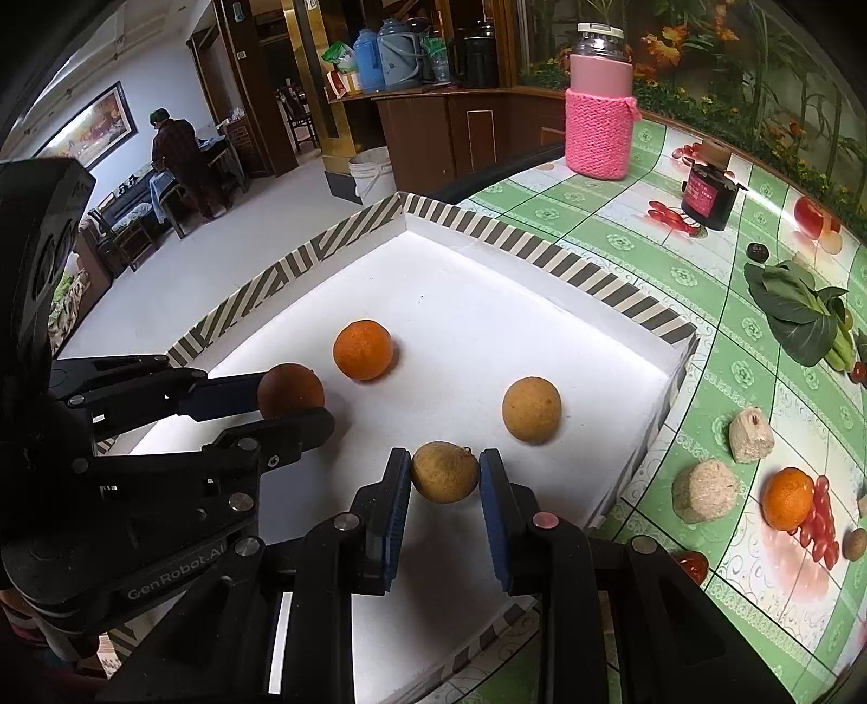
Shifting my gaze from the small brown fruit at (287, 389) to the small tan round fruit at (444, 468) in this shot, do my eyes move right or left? Right
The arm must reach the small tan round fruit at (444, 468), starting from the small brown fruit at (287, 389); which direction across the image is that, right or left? Right
